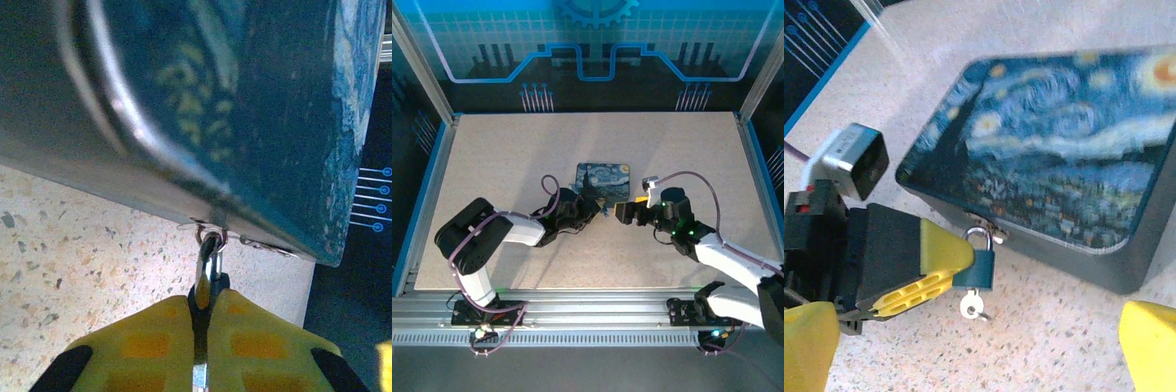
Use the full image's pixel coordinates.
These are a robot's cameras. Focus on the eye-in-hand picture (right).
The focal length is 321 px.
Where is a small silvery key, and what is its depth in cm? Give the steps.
Pixel: (972, 306)
Endpoints: (961, 313), (983, 303)
Size in pixels = √((983 - 961)² + (313 - 303)²) = 24 px
Actual size ≈ 1.5 cm
Depth = focal length × actual size / size in pixels = 321 × 1.5 / 24 = 20.1 cm
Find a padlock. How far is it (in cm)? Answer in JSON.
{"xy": [979, 266], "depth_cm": 19.5}
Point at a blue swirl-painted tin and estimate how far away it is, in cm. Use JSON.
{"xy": [1070, 147], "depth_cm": 17.6}
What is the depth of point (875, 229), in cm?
18.4
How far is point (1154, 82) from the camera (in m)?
0.170
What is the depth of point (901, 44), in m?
0.564
